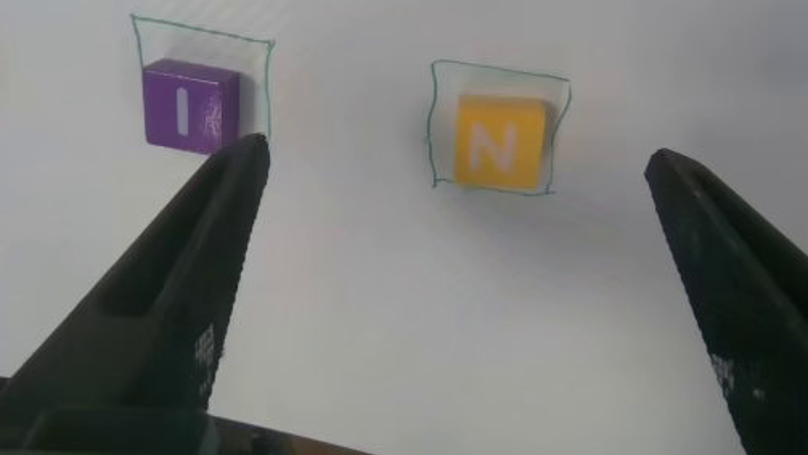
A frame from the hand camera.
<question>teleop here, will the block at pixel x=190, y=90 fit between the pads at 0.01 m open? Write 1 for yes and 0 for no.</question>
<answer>0</answer>
